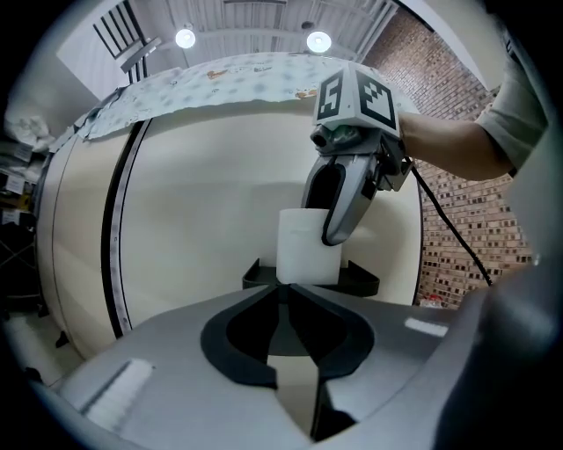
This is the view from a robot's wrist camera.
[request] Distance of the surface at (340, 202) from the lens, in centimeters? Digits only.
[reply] 13.1
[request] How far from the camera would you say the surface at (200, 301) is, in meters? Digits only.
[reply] 0.243
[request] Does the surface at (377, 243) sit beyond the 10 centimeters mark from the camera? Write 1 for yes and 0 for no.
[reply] 1
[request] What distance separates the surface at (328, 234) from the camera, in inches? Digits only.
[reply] 5.5
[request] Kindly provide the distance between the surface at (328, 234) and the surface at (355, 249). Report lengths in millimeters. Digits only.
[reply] 151
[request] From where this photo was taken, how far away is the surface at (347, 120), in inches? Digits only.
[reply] 4.3
